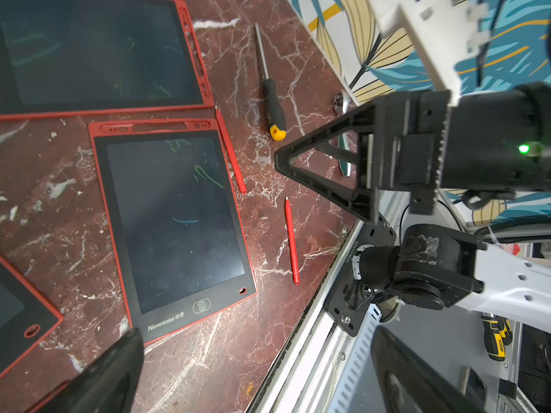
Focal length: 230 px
### If the gripper were to line up with the tablet at [162, 167], would it shift left or right?
left

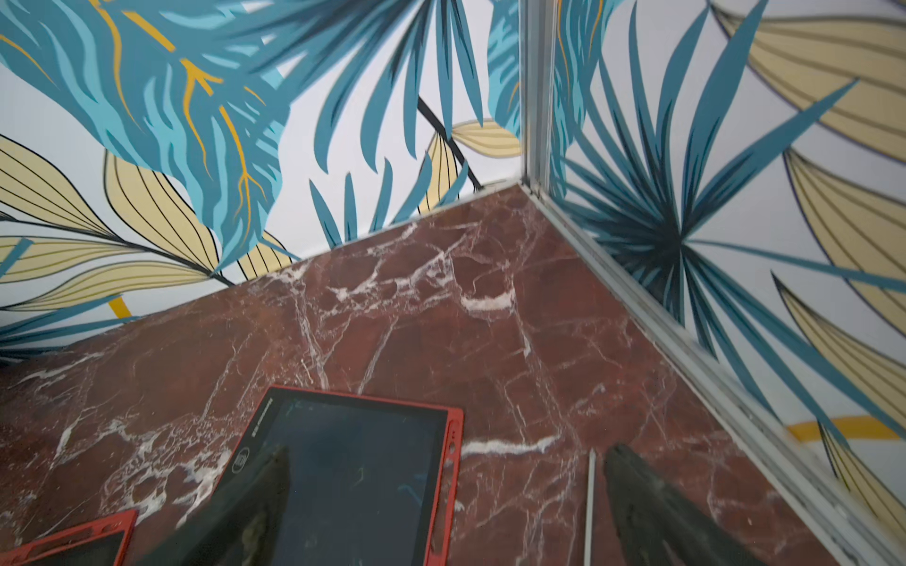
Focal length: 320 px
### If the gripper were to line up with the tablet at [373, 451], would it shift left or right?
left

